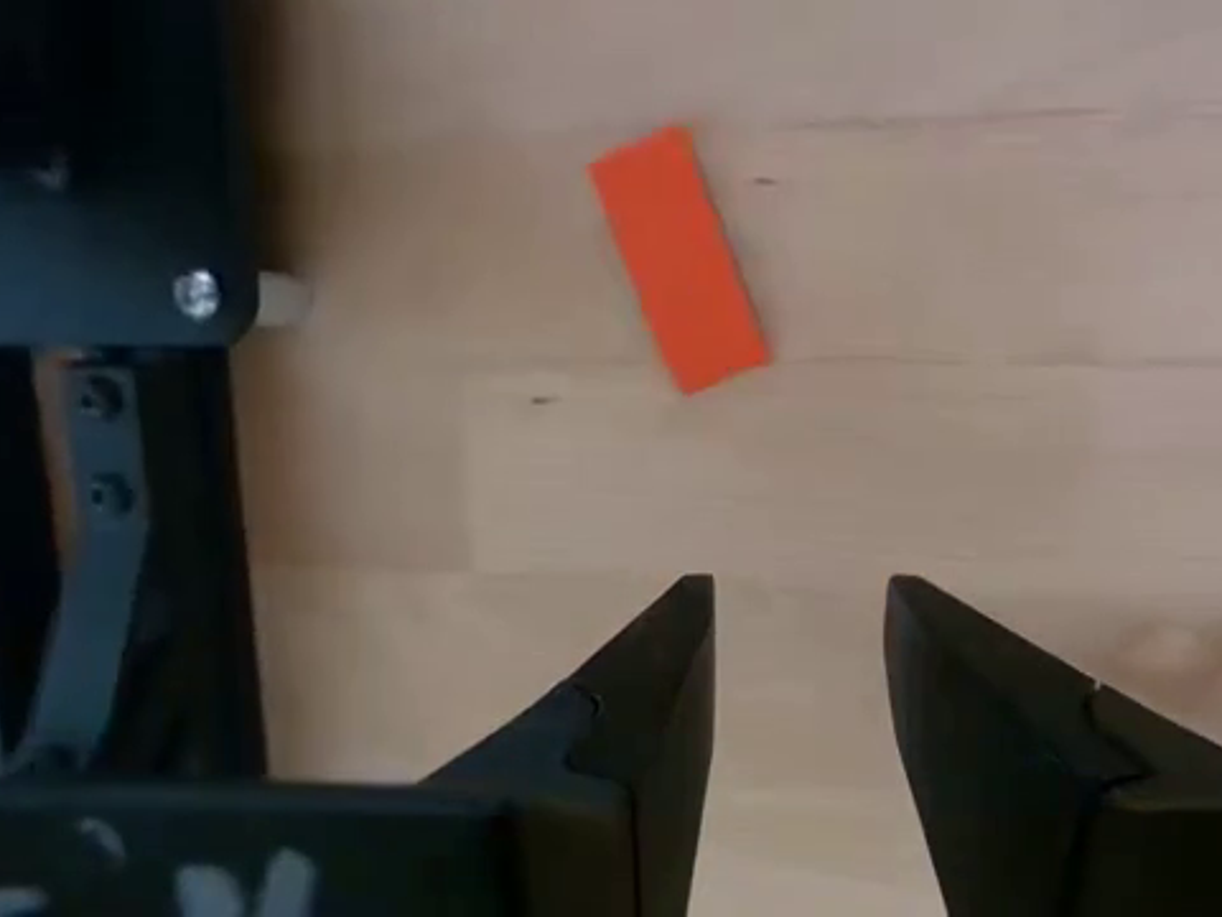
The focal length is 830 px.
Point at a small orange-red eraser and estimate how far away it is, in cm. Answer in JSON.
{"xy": [678, 261], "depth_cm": 17.0}
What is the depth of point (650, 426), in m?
0.180
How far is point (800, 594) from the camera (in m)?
0.180
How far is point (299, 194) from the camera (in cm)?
18.4
